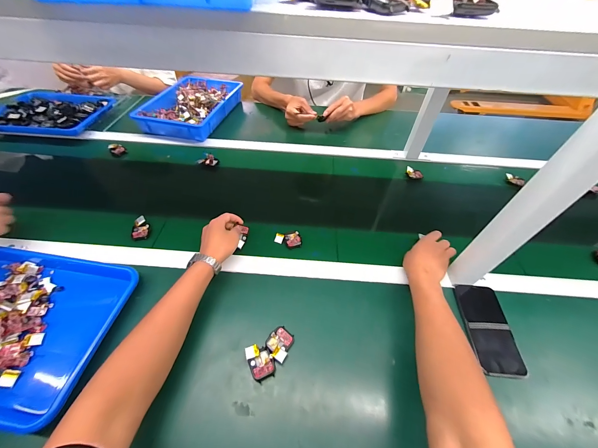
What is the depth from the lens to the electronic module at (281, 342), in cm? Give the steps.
Edge pixels: (286, 329), (271, 357)
True size across the view ~ 5.4 cm
Size in pixels = sqrt((286 - 271)**2 + (357 - 329)**2) = 32 px
Focal length ~ 250 px
Distance from the camera = focal length * true size / size in pixels = 250 * 5.4 / 32 = 42.2 cm
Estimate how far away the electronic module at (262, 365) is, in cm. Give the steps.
Edge pixels: (253, 344), (267, 377)
True size across the view ~ 6.0 cm
Size in pixels = sqrt((267 - 253)**2 + (377 - 344)**2) = 36 px
Distance from the camera = focal length * true size / size in pixels = 250 * 6.0 / 36 = 41.7 cm
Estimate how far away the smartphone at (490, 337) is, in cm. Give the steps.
Edge pixels: (468, 285), (508, 377)
True size across the view ~ 18.5 cm
Size in pixels = sqrt((508 - 468)**2 + (377 - 285)**2) = 100 px
Distance from the camera = focal length * true size / size in pixels = 250 * 18.5 / 100 = 46.2 cm
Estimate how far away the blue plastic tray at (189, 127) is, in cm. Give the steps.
Edge pixels: (129, 116), (242, 85)
True size across the view ~ 42.9 cm
Size in pixels = sqrt((242 - 129)**2 + (116 - 85)**2) = 117 px
Distance from the camera = focal length * true size / size in pixels = 250 * 42.9 / 117 = 91.7 cm
